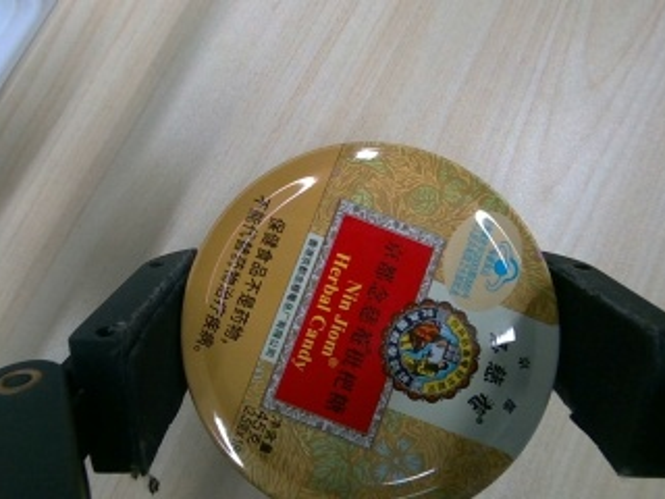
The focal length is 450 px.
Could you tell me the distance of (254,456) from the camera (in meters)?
0.076

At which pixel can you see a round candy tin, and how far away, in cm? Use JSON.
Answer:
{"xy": [370, 323], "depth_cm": 7.8}

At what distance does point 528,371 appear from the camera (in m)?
0.078

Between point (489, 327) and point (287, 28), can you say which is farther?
point (287, 28)

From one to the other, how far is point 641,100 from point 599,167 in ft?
0.093

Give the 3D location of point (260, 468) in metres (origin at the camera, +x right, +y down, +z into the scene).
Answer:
(-0.012, 0.037, 0.076)

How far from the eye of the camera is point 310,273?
7.8 cm

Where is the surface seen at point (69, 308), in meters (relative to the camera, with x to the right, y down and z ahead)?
(-0.074, 0.017, 0.124)

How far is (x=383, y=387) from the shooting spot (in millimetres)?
77

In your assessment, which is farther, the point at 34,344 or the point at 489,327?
the point at 34,344

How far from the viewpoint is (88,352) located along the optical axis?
0.064 meters

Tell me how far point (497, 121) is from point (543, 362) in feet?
0.297

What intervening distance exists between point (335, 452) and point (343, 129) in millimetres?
95

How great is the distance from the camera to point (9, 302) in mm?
123

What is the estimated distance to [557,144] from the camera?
0.476 ft

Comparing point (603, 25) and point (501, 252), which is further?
point (603, 25)

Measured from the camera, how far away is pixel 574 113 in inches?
5.80

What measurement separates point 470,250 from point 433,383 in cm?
2.4
